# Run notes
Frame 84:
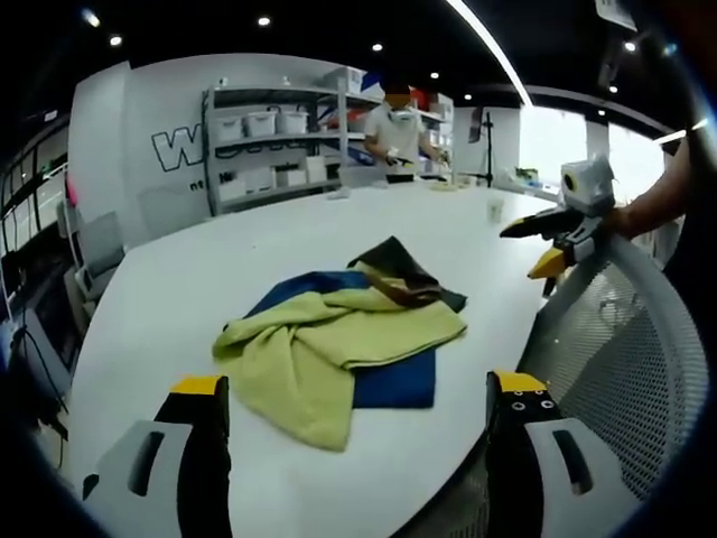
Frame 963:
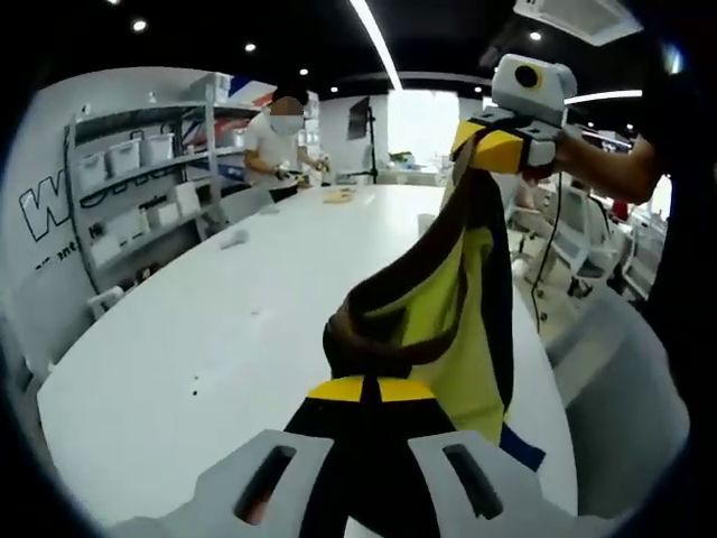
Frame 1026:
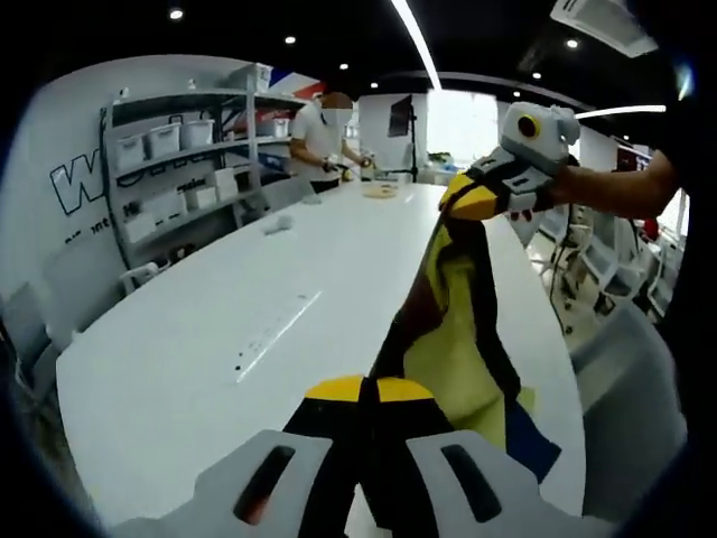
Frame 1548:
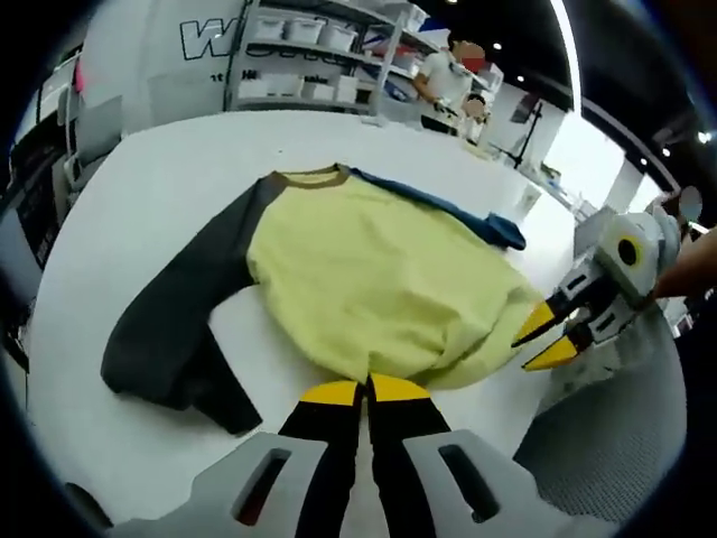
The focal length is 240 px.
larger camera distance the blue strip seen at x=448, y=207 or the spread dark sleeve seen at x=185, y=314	The blue strip
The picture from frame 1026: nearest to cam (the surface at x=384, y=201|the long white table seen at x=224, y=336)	The long white table seen at x=224, y=336
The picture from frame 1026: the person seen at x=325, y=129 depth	1398 mm
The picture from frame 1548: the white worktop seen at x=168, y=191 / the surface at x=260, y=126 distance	447 mm
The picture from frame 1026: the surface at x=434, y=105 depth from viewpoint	4285 mm
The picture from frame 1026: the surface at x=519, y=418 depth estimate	232 mm
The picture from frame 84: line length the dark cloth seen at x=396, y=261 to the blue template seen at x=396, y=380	205 mm
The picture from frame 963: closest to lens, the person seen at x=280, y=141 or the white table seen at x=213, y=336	The white table
